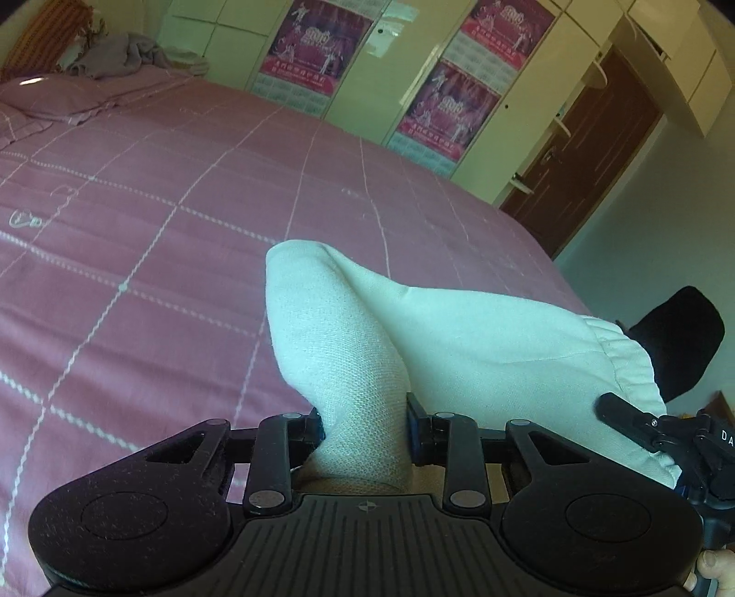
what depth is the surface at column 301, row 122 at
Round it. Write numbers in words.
ninety-four centimetres
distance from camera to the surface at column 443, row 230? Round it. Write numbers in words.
seventy-nine centimetres
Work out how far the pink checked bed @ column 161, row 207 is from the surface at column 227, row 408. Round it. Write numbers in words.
twenty-nine centimetres
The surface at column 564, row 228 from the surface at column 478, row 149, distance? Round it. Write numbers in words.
one hundred forty-six centimetres
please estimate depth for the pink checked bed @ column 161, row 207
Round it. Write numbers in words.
thirty-eight centimetres
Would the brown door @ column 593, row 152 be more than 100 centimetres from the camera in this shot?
yes
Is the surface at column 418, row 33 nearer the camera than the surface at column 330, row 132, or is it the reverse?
the surface at column 330, row 132
